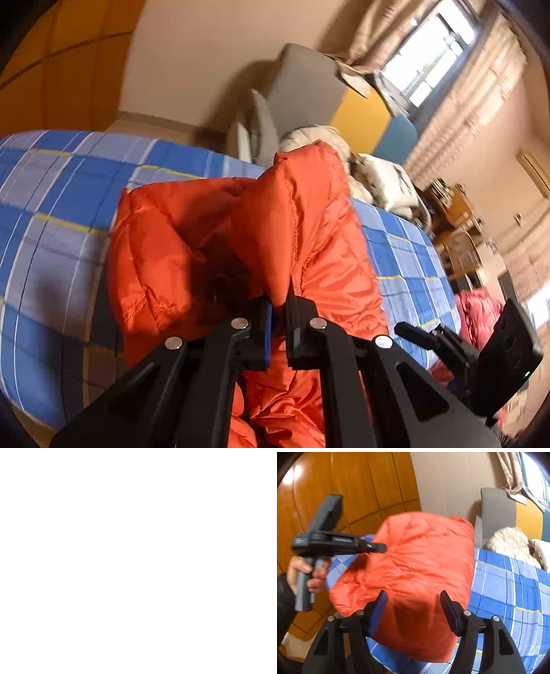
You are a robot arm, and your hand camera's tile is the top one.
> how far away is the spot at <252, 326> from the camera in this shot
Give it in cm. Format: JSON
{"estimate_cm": 7.8}
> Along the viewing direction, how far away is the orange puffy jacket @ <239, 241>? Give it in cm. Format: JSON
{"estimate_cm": 11.1}
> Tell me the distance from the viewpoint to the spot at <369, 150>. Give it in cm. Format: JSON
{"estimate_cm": 119.7}
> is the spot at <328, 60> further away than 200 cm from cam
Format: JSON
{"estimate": false}
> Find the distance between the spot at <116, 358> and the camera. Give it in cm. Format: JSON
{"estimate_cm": 15.9}
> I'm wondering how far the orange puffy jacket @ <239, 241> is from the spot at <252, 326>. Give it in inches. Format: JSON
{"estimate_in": 1.9}
